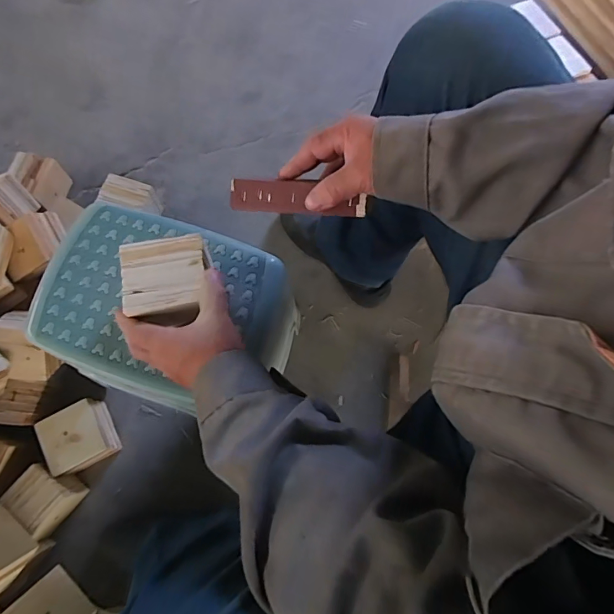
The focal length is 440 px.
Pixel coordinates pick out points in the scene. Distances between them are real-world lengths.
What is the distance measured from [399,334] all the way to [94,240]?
56.7cm

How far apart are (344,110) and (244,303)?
2.102 ft

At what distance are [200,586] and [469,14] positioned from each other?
0.59 meters

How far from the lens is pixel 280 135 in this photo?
0.97m

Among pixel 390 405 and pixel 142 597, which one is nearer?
pixel 142 597

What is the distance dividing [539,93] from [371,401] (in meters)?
0.58

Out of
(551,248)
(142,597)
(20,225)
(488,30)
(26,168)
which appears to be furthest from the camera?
(26,168)

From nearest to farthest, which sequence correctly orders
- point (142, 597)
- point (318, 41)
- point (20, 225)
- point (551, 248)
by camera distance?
point (551, 248), point (142, 597), point (20, 225), point (318, 41)

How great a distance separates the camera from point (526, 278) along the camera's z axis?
0.28 meters

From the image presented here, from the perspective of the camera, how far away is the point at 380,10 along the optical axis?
1.12 m

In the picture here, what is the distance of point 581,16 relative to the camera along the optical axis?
0.95 metres

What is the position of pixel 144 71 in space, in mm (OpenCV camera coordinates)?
(-399, -576, 1026)

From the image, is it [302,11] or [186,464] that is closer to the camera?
[186,464]

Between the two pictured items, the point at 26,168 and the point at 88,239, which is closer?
the point at 88,239

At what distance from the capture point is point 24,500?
0.70 meters

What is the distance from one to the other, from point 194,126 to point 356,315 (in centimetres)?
56.8

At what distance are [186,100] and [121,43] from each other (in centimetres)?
25.2

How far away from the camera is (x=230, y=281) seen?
1.870 feet

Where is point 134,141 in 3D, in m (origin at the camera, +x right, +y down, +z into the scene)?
(-0.396, -0.379, 0.966)

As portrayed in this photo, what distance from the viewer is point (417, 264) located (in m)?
0.89

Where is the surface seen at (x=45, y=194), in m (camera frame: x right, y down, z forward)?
(-0.544, -0.235, 0.872)

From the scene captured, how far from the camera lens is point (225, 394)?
39.9cm

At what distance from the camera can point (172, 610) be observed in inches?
12.53
